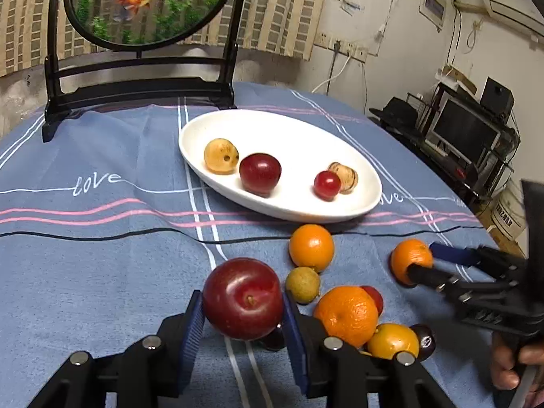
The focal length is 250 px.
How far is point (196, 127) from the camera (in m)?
0.297
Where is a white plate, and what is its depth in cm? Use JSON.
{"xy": [305, 150], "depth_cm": 34.6}
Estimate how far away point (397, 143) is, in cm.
49.1
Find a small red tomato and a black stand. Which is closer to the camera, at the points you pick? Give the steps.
Small red tomato: at (327, 185), depth ≈ 25.1 cm
Black stand: at (217, 92), depth ≈ 42.5 cm
Depths: 25.1 < 42.5
Answer: small red tomato
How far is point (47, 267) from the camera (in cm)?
15.4
